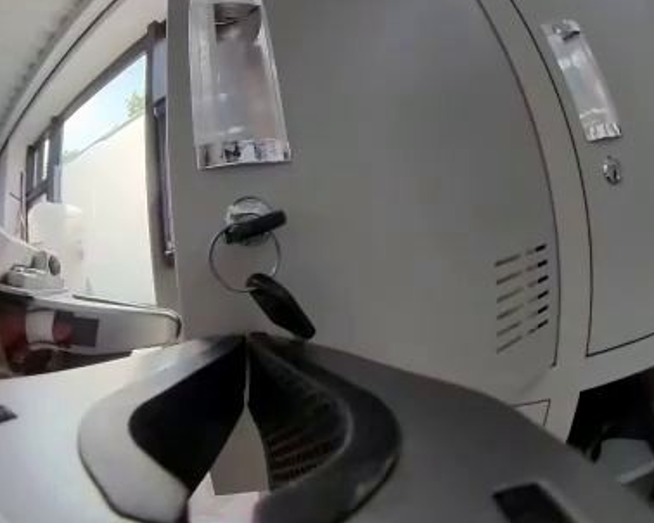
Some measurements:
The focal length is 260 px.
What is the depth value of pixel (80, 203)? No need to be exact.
1.5 m
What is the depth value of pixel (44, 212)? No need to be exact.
0.7 m
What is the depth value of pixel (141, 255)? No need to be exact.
1.3 m
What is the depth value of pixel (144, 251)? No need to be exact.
1.3 m
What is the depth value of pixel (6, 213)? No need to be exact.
1.3 m
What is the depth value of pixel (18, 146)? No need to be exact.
1.5 m
